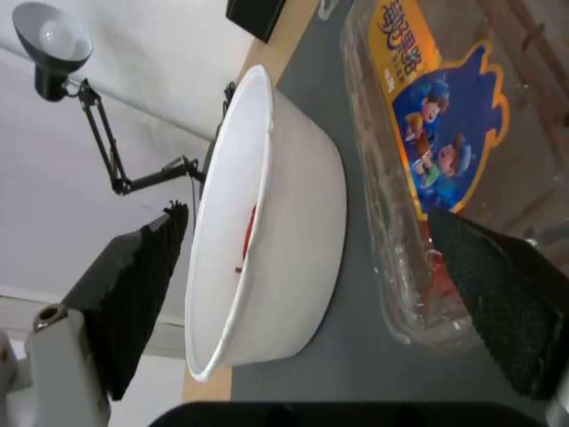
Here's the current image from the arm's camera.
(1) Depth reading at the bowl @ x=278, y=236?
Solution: approx. 203 millimetres
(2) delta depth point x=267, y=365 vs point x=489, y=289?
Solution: approx. 255 millimetres
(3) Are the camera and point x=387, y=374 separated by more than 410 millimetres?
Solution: nope
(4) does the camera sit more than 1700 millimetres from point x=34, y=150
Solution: nope
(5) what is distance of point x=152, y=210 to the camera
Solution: approx. 1005 millimetres
